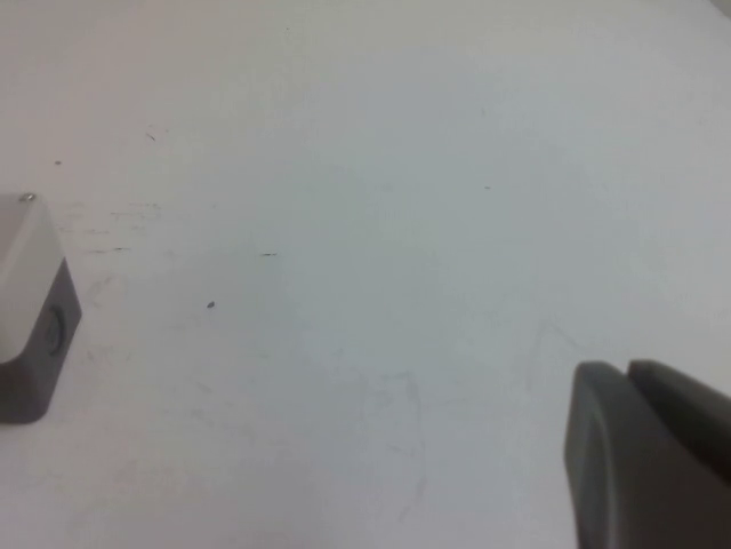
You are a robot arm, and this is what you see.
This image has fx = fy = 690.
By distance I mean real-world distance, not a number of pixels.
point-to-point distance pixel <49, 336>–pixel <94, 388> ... 1.1 in
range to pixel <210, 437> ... 10.6 in
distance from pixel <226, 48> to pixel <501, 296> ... 13.8 in
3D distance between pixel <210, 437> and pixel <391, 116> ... 11.2 in
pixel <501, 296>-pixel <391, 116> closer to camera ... pixel <501, 296>
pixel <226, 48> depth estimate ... 22.2 in
